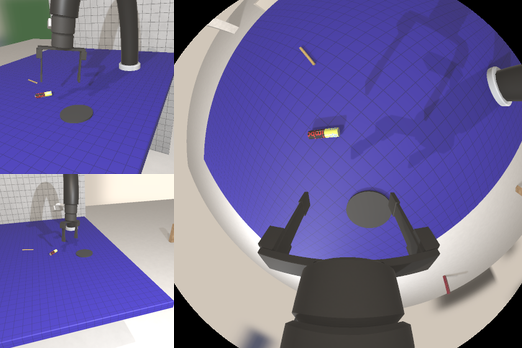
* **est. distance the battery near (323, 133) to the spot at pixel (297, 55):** 17.2 centimeters
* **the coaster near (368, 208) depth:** 22.8 centimeters
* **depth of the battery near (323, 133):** 18.4 centimeters
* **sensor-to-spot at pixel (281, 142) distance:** 21.8 centimeters
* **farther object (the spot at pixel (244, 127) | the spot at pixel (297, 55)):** the spot at pixel (244, 127)
